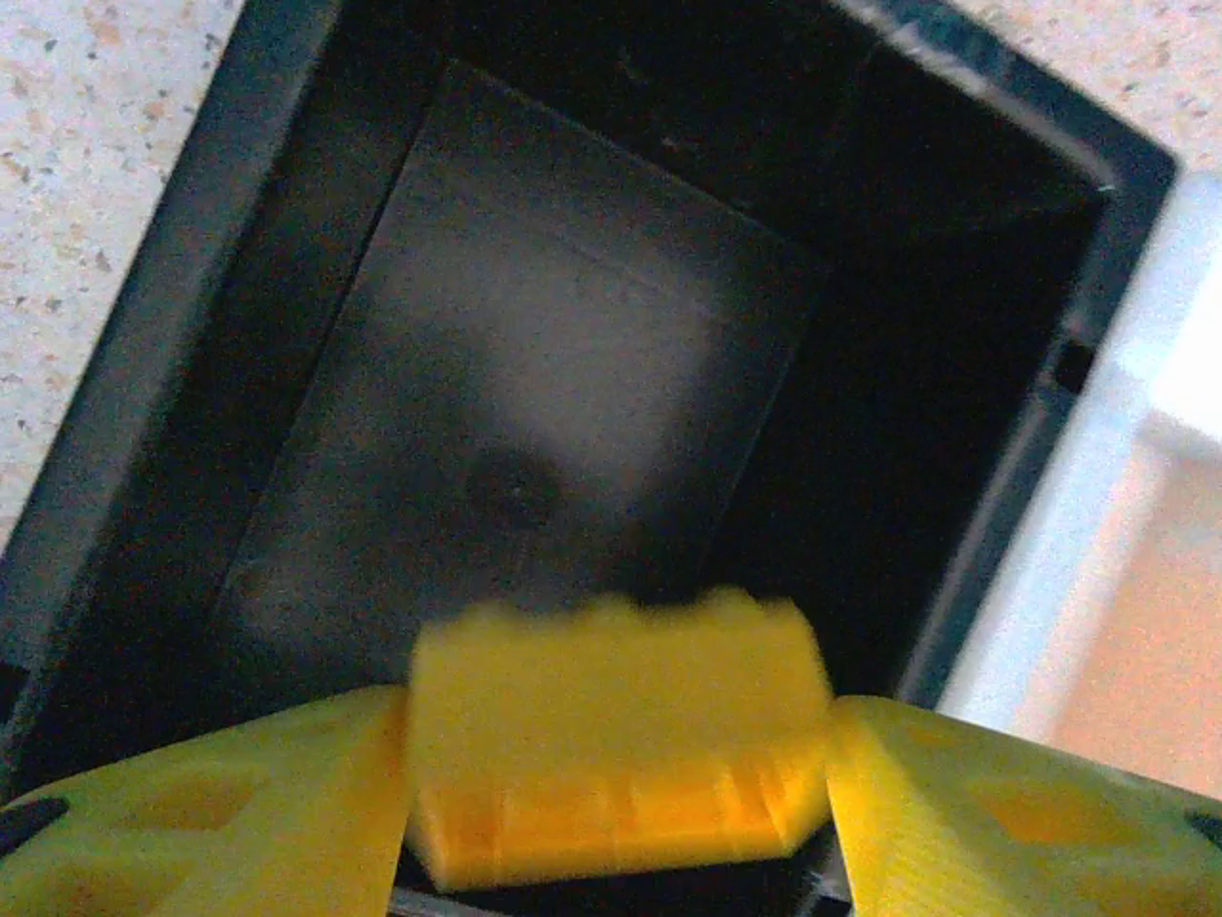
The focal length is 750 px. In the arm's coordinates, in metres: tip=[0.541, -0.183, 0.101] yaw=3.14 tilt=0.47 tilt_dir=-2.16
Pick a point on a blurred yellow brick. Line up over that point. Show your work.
Blurred yellow brick: pixel (611, 736)
Spot straight below the gripper: (621, 730)
Error right in the image ≈ -0.004 m
Error up in the image ≈ 0.006 m
Image right, in the arm's axes = (cos(yaw), sin(yaw)) = (cos(3.14), sin(3.14)) = (-1.000, 0.002)
Image up, in the arm's axes = (-sin(yaw), cos(yaw)) = (-0.002, -1.000)
Move = error right × image right + error up × image up = -0.004 × (-1.000, 0.002) + 0.006 × (-0.002, -1.000) = (0.004, -0.006) m
Goal = tip + move = (0.541, -0.183) + (0.004, -0.006) = (0.545, -0.189) m
Distance to move = √(0.004² + (-0.006)²) = 0.007 m
Lined up to begin with (within 0.02 m)? 0.007 < 0.02, so yes
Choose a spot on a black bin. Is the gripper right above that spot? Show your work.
Black bin: pixel (516, 363)
Spot straight below the gripper: (621, 730)
Error right in the image ≈ -0.002 m
Error up in the image ≈ 0.048 m
Image right, in the arm's axes = (cos(yaw), sin(yaw)) = (cos(3.14), sin(3.14)) = (-1.000, 0.002)
Image up, in the arm's axes = (-sin(yaw), cos(yaw)) = (-0.002, -1.000)
Move = error right × image right + error up × image up = -0.002 × (-1.000, 0.002) + 0.048 × (-0.002, -1.000) = (0.002, -0.048) m
Goal = tip + move = (0.541, -0.183) + (0.002, -0.048) = (0.543, -0.231) m
Distance to move = √(0.002² + (-0.048)²) = 0.048 m
Lined up (within 0.02 m)? 0.048 ≥ 0.02, so no
